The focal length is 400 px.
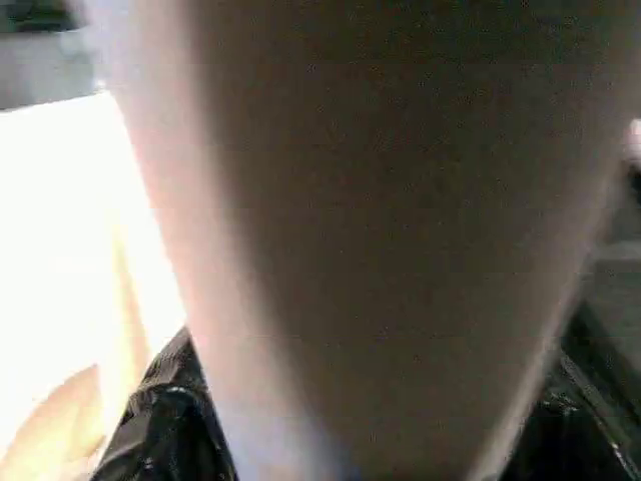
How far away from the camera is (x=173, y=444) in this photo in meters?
0.060

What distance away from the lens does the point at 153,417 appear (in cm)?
6.1

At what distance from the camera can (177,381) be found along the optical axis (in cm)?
6.5

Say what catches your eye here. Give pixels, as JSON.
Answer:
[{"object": "leg", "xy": [401, 199]}]
